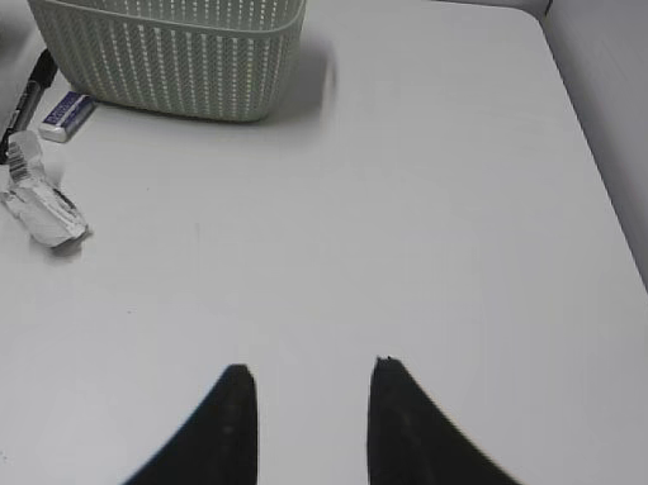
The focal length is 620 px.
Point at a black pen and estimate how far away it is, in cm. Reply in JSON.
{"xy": [42, 76], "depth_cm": 52.0}
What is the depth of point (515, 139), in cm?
53.5
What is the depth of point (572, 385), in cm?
39.1
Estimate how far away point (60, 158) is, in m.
0.471
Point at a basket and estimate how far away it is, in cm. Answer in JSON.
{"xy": [213, 60], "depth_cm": 45.7}
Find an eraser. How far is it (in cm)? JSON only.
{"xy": [72, 110], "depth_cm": 49.0}
